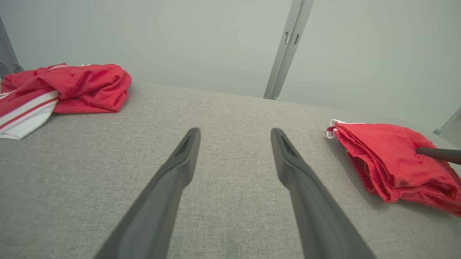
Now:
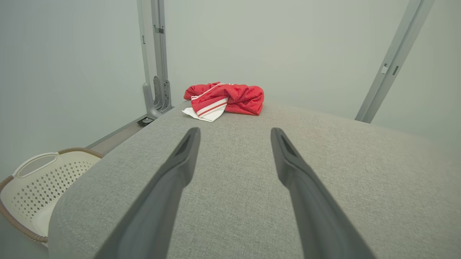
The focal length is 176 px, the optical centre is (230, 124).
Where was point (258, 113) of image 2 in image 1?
[116, 109]
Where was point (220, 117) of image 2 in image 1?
[44, 126]
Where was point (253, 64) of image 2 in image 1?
[139, 34]
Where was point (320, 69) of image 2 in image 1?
[222, 40]
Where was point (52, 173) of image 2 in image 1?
out of view
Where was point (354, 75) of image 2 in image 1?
[258, 45]
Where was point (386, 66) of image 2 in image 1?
[287, 34]
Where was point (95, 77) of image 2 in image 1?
out of view
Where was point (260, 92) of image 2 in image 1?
[115, 76]
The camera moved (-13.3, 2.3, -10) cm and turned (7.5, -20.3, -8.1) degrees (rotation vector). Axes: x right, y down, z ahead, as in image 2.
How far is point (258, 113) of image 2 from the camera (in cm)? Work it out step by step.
Match in image 1: (116, 109)
Lens distortion: small
With the camera's turn undone = (116, 109) rotated by (-7.5, 20.3, 8.1) degrees = (192, 123)
Disparity in x = 192 − 258 = -66 px
Pixels from centre = 192 − 230 = -38 px
Depth = (focal length × move right − pixels from centre × move ahead) / disparity = (176 × (-13.3) − (-38) × (-10)) / (-66) = (-2340.8 − 380) / (-66) = -2720.8 / (-66) = 41.2 cm
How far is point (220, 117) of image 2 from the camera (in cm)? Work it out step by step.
Match in image 1: (44, 126)
Lens distortion: too large to triangulate
Estimated depth ≈ 39.2 cm
